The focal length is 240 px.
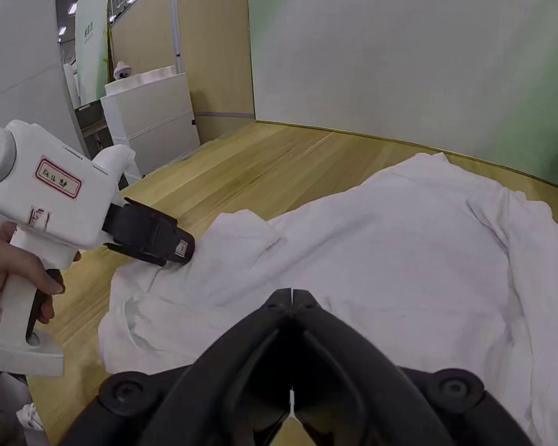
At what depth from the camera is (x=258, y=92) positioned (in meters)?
0.633

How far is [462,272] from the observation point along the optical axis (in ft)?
0.683

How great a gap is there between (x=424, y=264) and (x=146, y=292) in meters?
0.303

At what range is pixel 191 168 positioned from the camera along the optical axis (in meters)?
0.484

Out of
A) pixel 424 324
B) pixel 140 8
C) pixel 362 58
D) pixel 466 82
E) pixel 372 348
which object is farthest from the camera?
pixel 140 8

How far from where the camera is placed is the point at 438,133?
17.14 inches

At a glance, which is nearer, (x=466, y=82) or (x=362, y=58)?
(x=466, y=82)

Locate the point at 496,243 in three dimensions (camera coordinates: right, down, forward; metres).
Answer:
(0.280, 0.037, 0.222)

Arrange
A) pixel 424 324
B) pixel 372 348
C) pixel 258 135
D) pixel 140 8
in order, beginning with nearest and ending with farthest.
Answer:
pixel 372 348 → pixel 424 324 → pixel 258 135 → pixel 140 8

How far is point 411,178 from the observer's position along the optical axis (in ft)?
1.144

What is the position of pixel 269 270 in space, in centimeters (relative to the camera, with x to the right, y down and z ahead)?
(-1.0, 5.1, 25.0)

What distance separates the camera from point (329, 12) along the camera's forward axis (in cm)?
39.8

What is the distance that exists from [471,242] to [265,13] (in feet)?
2.292

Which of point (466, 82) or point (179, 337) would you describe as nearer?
point (179, 337)

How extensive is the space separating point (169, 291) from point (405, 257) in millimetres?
260

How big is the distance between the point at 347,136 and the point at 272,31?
359 mm

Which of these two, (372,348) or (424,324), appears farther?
(424,324)

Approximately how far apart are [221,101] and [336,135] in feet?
1.523

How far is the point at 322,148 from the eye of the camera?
19.81 inches

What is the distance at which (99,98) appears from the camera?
136.4 cm

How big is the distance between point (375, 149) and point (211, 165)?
0.364 m

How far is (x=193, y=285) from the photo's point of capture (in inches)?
9.29

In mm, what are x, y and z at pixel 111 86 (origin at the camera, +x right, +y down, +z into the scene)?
(-544, -410, 548)
